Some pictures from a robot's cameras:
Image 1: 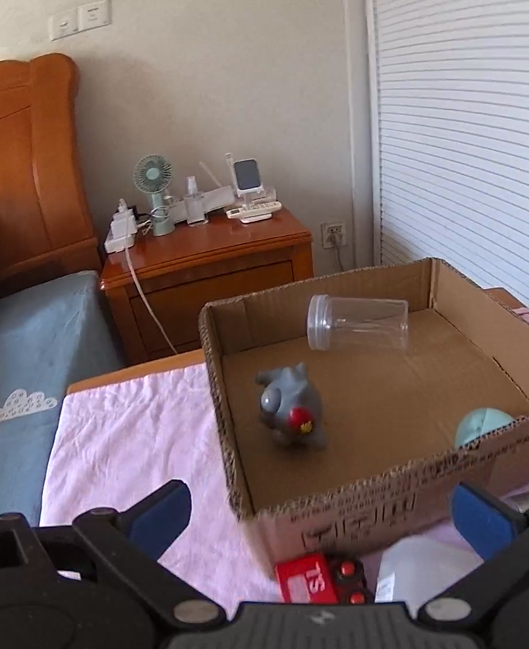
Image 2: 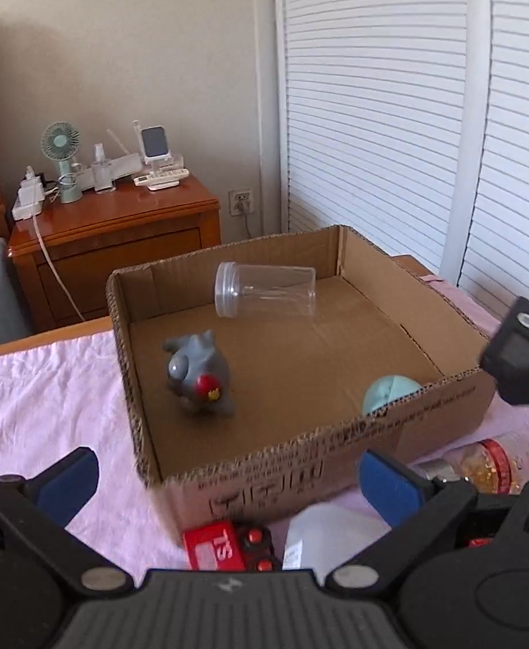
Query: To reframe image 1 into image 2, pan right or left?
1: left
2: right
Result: 2
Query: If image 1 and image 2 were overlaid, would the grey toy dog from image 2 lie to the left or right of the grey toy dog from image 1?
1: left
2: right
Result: 1
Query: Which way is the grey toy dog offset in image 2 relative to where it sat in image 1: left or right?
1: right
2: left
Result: 2
